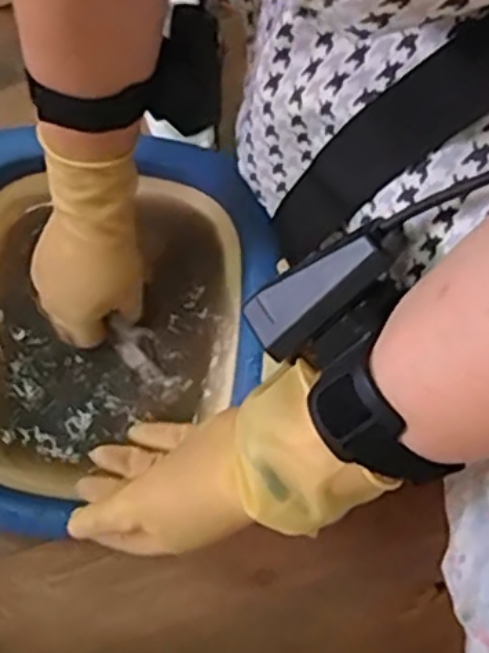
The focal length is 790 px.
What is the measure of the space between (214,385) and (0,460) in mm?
172

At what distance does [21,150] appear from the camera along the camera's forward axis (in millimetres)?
590

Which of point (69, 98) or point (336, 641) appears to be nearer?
point (69, 98)

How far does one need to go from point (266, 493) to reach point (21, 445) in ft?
1.03

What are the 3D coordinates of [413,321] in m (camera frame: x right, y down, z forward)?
(0.060, -0.002, 0.289)

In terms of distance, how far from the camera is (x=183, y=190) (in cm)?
62.4

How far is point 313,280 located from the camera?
321mm

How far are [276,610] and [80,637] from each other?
0.16 m

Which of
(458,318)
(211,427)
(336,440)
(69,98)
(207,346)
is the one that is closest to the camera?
(458,318)

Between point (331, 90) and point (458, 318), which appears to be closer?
point (458, 318)

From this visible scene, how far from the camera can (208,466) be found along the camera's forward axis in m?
0.35

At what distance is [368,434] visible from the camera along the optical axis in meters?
0.30

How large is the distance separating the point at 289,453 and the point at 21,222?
37.6cm

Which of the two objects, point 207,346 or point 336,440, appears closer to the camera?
point 336,440

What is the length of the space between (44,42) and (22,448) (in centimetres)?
32.3

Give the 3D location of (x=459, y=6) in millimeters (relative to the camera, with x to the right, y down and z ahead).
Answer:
(63, -95, 240)

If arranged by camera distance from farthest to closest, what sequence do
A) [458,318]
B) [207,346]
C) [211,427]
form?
[207,346] → [211,427] → [458,318]

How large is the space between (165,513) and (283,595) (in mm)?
307

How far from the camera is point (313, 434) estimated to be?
1.055 feet

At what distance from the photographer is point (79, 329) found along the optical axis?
560mm

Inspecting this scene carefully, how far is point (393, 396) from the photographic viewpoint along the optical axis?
293 mm

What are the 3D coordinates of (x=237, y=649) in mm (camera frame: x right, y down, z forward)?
(-6, 255, 630)

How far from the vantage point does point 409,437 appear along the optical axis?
0.30 meters
